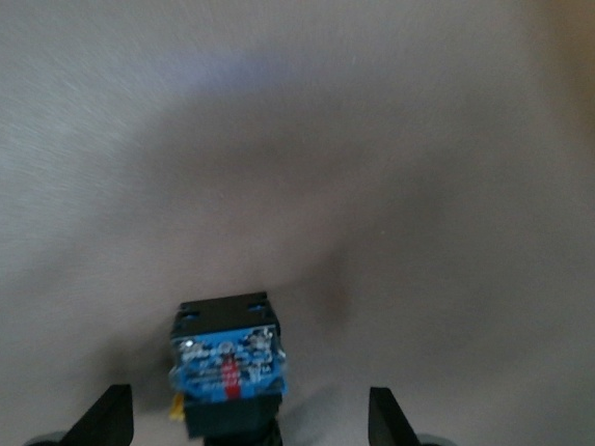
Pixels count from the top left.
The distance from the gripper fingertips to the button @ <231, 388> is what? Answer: 0.040 meters.
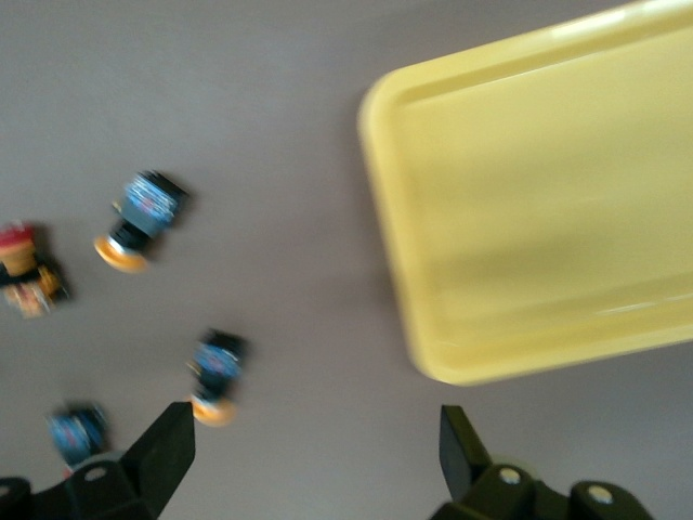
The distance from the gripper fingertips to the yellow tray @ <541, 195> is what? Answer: 0.268 meters.
